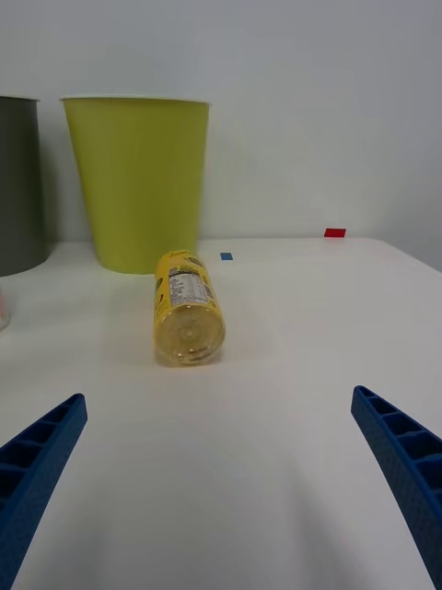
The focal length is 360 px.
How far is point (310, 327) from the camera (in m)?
0.40
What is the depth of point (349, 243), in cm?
70.0
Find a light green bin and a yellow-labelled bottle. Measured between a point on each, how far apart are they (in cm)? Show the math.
Light green bin: pixel (142, 179), depth ≈ 46.8 cm
Yellow-labelled bottle: pixel (188, 316), depth ≈ 30.7 cm
Gap in the image plane ≈ 18.5 cm
Depth gap = 46.8 − 30.7 = 16.1 cm
Straight-line distance = √(gap in the image plane² + depth gap²) = √(18.5² + 16.1²) = 24.5 cm
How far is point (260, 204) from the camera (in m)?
0.69
